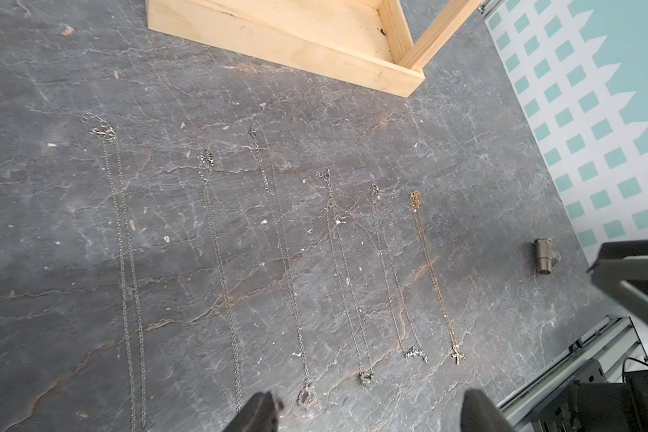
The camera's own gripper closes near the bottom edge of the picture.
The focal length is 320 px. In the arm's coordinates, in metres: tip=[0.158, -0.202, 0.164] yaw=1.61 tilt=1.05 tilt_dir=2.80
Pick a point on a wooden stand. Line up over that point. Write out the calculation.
Wooden stand: at (305, 13)
Going straight down, the gripper lands at: (236, 408)
Offset right in the image ≈ 0.009 m
Offset up in the image ≈ 0.393 m
Image right, in the arm's axes = (cos(yaw), sin(yaw)) = (cos(1.61), sin(1.61)) = (-0.039, 0.999)
Image up, in the arm's axes = (-sin(yaw), cos(yaw)) = (-0.999, -0.039)
Move = offset right * image right + offset up * image up = 0.009 * (-0.039, 0.999) + 0.393 * (-0.999, -0.039) = (-0.393, -0.006) m
New position = tip + move = (0.158, -0.202) + (-0.393, -0.006) = (-0.235, -0.208) m
Length of the move = sqrt((-0.393)^2 + (-0.006)^2) = 0.393 m
Lined up before the move (within 0.02 m)? 0.393 >= 0.02, so no
